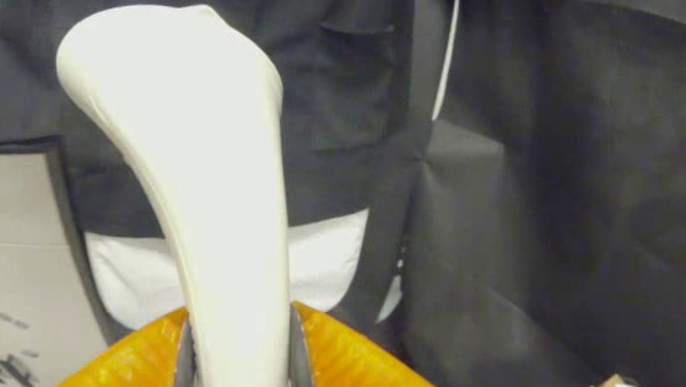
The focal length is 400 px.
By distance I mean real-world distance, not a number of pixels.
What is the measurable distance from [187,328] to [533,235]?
94.9 cm

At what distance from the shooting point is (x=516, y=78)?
844 mm

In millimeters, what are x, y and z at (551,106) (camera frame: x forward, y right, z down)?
(776, 482, -199)

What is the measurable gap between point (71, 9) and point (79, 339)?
0.560 meters

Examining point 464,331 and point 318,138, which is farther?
point 464,331

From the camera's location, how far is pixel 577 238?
785 millimetres

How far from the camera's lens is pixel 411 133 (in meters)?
1.061

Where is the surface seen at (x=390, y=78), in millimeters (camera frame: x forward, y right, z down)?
(426, 58, -145)

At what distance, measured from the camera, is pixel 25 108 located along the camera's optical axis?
30.2cm

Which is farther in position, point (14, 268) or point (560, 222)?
point (560, 222)

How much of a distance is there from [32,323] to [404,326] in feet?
3.813

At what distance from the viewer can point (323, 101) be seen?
1.342 feet

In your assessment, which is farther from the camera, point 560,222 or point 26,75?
point 560,222

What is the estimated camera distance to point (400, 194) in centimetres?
114.8

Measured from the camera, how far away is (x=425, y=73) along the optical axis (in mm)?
983

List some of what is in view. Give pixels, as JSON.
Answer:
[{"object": "black cloth wall", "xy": [619, 108]}, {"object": "steamer", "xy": [200, 195]}]

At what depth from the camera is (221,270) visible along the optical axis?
0.394 feet

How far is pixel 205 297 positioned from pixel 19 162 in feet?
1.141
